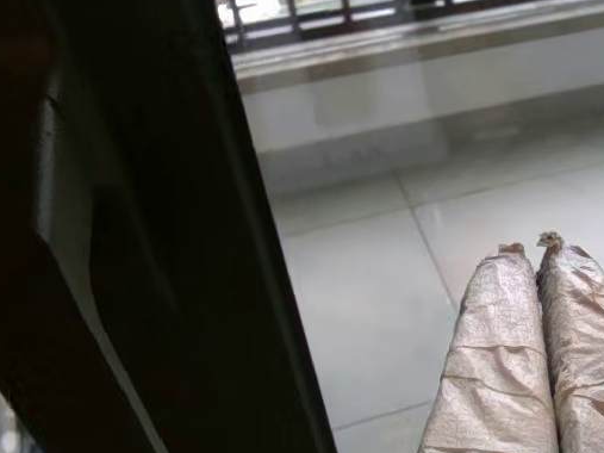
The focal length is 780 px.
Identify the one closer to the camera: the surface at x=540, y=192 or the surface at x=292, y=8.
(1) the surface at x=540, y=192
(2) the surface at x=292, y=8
1

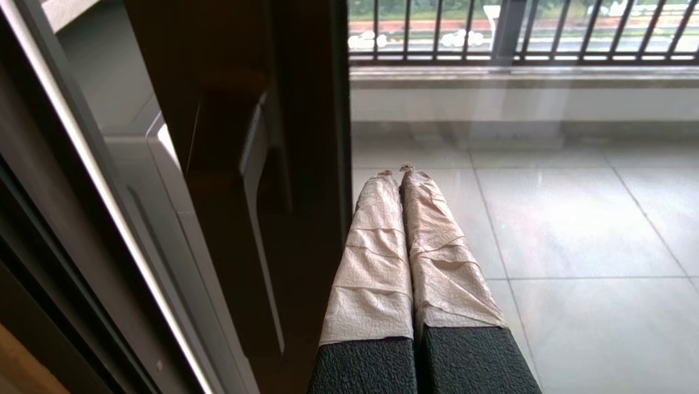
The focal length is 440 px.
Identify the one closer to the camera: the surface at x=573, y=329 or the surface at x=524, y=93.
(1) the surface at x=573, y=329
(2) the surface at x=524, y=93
1

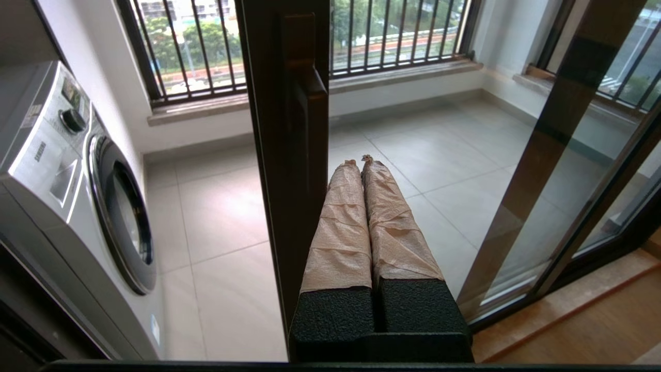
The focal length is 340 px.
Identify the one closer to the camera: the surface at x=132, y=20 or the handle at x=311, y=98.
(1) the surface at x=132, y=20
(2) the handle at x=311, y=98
2

